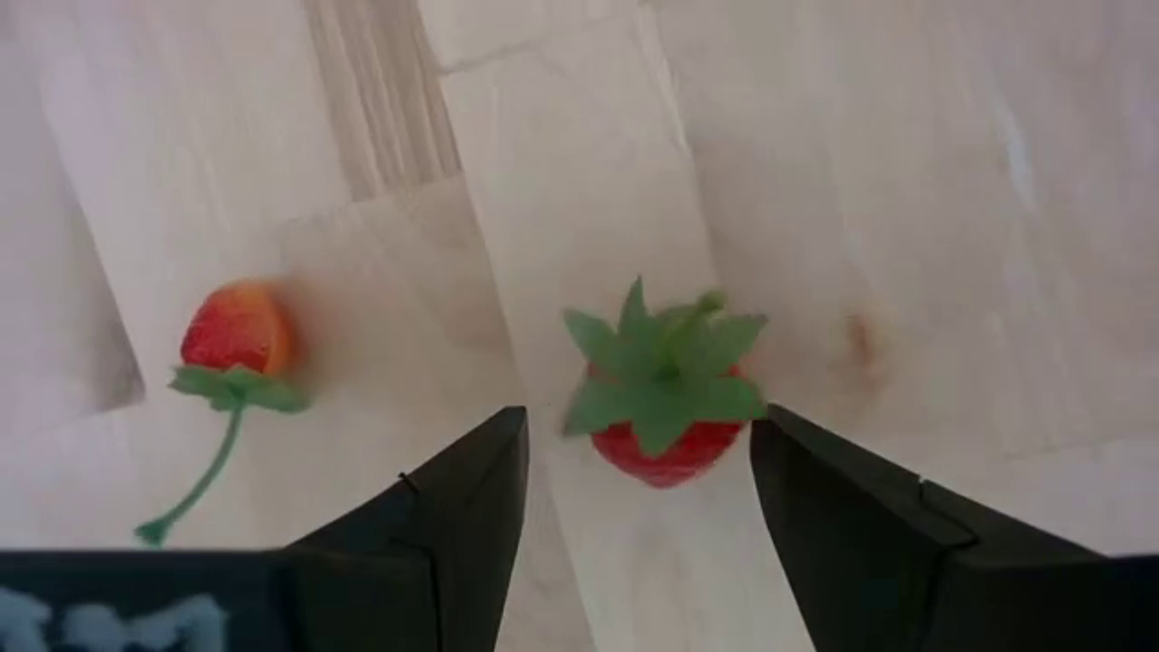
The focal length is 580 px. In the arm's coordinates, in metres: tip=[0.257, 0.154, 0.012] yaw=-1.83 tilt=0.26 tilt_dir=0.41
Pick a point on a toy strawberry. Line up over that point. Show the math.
Toy strawberry: at (239, 335)
Where the gripper would land: (643, 398)
Gap right in the image: about -0.083 m
Gap up in the image: about 0.014 m
Image right, in the arm's axes = (cos(yaw), sin(yaw)) = (cos(-1.83), sin(-1.83)) = (-0.256, -0.967)
Image up, in the arm's axes = (-sin(yaw), cos(yaw)) = (0.967, -0.256)
Move = gap right * image right + gap up * image up = -0.083 * (-0.256, -0.967) + 0.014 * (0.967, -0.256) = (0.035, 0.077) m
Target = tip + move = (0.257, 0.154) + (0.035, 0.077) = (0.292, 0.231) m
Distance to move = sqrt(0.035^2 + 0.077^2) = 0.085 m
Lined up already (within 0.02 m)? 0.085 >= 0.02, so no
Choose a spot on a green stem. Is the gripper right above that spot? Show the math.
Green stem: at (151, 533)
Where the gripper would land: (643, 398)
Gap right in the image: about -0.126 m
Gap up in the image: about -0.042 m
Image right, in the arm's axes = (cos(yaw), sin(yaw)) = (cos(-1.83), sin(-1.83)) = (-0.256, -0.967)
Image up, in the arm's axes = (-sin(yaw), cos(yaw)) = (0.967, -0.256)
Move = gap right * image right + gap up * image up = -0.126 * (-0.256, -0.967) + (-0.042) * (0.967, -0.256) = (-0.008, 0.133) m
Target = tip + move = (0.257, 0.154) + (-0.008, 0.133) = (0.249, 0.287) m
Distance to move = sqrt((-0.008)^2 + 0.133^2) = 0.133 m
Lined up (within 0.02 m)? 0.133 >= 0.02, so no
